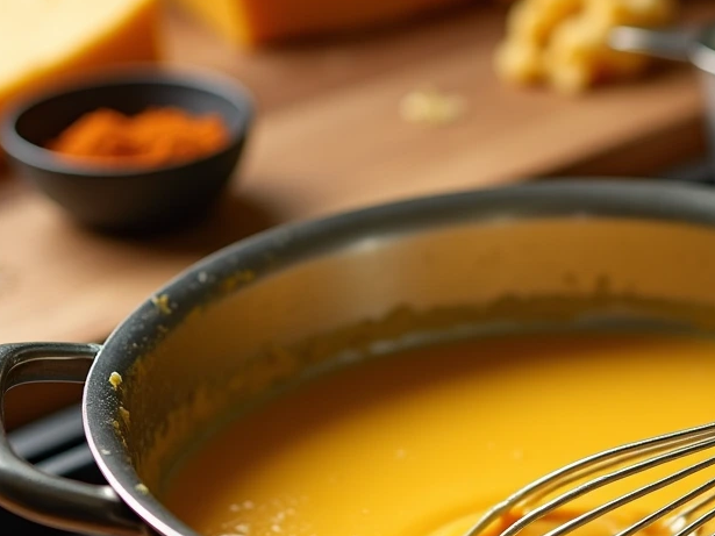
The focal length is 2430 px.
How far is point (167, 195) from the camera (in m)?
0.781
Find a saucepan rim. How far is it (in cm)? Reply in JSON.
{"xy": [565, 205], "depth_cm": 68.2}
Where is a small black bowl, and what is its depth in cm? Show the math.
Location: (126, 185)
Edges: (7, 152), (247, 136)
Size in pixels = sqrt((247 - 7)**2 + (152 - 136)**2) = 241 px
True size ~ 7.8 cm
Depth = focal length * true size / size in pixels = 2430 * 7.8 / 241 = 78.6 cm
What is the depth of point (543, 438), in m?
0.666
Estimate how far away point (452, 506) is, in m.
0.631
